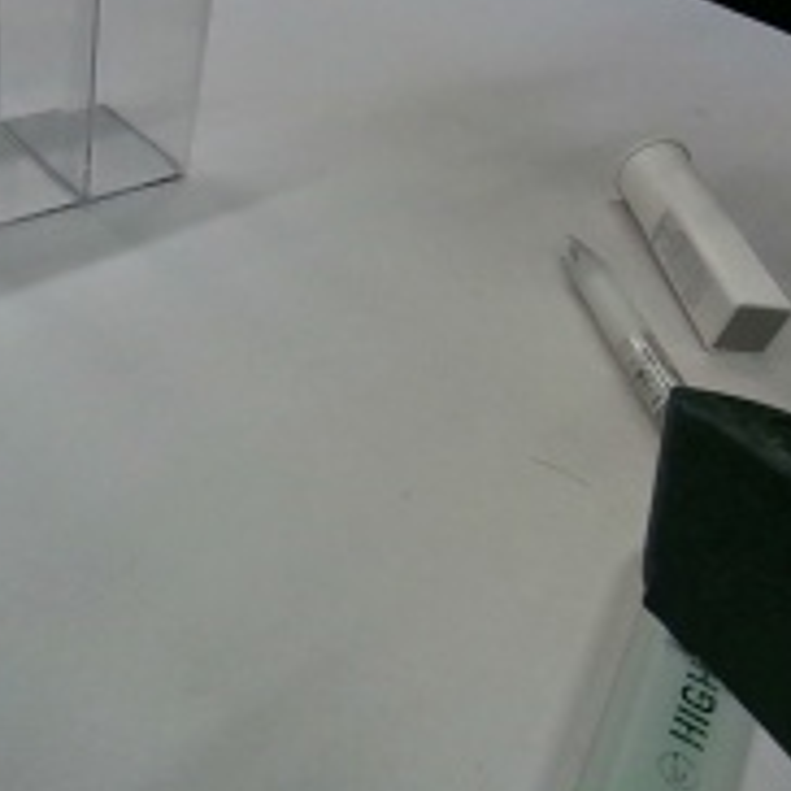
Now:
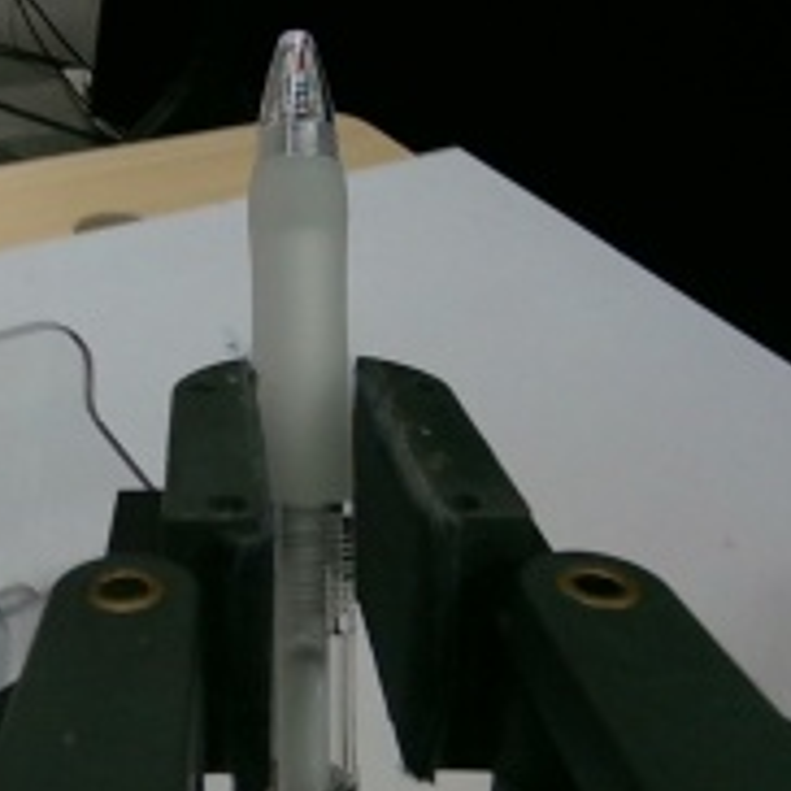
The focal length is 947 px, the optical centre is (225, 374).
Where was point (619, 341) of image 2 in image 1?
[602, 5]
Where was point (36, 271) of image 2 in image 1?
out of view
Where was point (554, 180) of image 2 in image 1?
out of view
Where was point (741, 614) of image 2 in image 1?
[713, 149]
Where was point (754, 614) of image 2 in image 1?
[724, 150]
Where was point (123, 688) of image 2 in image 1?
on the gripper
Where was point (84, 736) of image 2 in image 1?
on the gripper
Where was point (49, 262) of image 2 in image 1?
out of view
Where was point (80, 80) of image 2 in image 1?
out of view
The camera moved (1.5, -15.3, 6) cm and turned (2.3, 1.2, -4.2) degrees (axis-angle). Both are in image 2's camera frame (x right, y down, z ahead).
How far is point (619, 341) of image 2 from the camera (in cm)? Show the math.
Match in image 1: (602, 5)
Lens distortion: small
Corrected for the turn = (602, 5) rotated by (-2.3, -1.2, 4.2) degrees = (598, 78)
Parallax in y = 78 - 341 = -263 px
Pixels from centre = 78 - 374 = -296 px
Depth = (focal length · move down - pixels from centre · move ahead) / parallax = (947 · (-15.3) - (-296) · 6) / (-263) = (-14489.1 - (-1776)) / (-263) = -12713.1 / (-263) = 48.3 cm
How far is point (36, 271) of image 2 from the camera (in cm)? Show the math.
Match in image 1: out of view, so can't triangulate
Depth ≈ 41.7 cm
